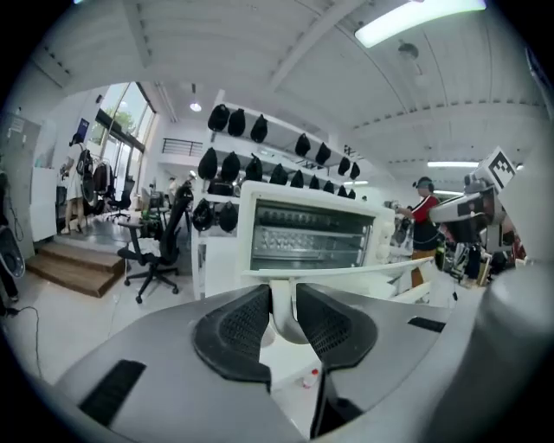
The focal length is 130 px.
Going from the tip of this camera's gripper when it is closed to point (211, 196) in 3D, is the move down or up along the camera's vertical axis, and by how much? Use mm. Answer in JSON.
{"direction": "up", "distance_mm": 244}

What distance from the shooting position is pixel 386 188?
4143 millimetres

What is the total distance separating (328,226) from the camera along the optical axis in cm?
31.7

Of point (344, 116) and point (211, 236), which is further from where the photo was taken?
point (344, 116)

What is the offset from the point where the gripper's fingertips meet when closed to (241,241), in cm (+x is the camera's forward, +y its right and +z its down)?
(12.1, -7.7, -1.4)

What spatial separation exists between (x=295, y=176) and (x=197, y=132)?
6872 millimetres

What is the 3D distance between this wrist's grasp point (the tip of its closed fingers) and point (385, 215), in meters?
0.351

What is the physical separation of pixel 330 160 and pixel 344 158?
29.3 centimetres

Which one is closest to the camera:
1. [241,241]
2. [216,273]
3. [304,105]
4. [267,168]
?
[241,241]

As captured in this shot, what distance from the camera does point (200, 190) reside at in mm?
932

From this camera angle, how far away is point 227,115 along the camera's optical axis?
0.882 meters

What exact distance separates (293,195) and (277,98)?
2263mm

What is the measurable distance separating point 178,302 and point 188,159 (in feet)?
22.051

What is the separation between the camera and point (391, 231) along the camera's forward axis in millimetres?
296

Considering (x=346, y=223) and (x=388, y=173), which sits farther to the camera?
(x=388, y=173)

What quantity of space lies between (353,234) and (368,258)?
0.284ft

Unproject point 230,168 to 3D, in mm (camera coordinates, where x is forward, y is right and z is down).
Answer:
(961, -392, -412)

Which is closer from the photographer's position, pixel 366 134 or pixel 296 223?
pixel 296 223

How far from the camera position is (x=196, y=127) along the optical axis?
500.0 centimetres

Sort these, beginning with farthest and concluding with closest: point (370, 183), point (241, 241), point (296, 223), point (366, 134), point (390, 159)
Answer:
1. point (370, 183)
2. point (390, 159)
3. point (366, 134)
4. point (296, 223)
5. point (241, 241)

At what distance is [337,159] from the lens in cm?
179.4

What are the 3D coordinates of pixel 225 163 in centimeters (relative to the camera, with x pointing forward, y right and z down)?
(94.5, -43.3, -45.4)

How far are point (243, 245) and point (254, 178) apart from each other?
970 mm

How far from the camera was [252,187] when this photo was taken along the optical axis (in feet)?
0.743

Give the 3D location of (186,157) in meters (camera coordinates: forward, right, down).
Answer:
(5.236, -4.565, -3.047)

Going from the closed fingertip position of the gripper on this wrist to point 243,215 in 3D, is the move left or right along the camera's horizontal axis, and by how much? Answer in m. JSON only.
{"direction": "left", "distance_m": 0.072}

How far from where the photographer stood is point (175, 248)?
1123mm
